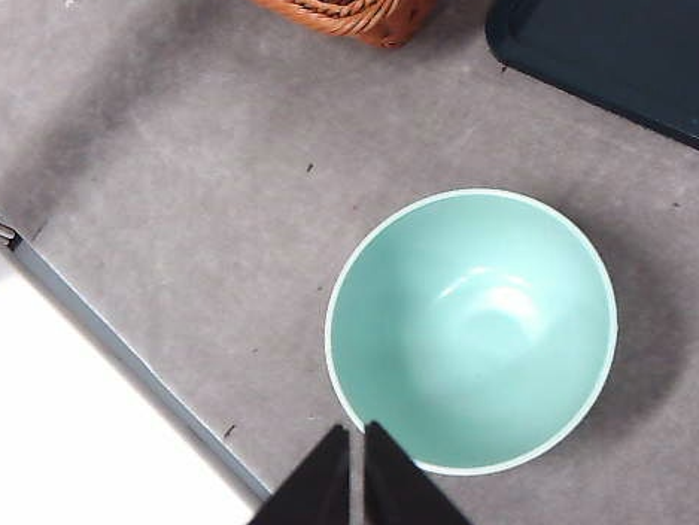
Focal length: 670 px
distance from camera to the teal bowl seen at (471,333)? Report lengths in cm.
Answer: Looks like 32.5 cm.
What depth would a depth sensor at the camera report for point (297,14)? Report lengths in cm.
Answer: Roughly 36.0 cm from the viewpoint.
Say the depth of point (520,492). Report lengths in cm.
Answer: It's 29.5 cm away.
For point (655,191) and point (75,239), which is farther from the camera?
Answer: The more distant is point (75,239).
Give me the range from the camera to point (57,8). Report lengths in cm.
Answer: Looks like 56.0 cm.
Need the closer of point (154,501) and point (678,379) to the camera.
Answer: I'd say point (678,379).
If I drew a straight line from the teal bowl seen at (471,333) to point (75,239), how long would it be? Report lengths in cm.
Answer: I get 28.5 cm.
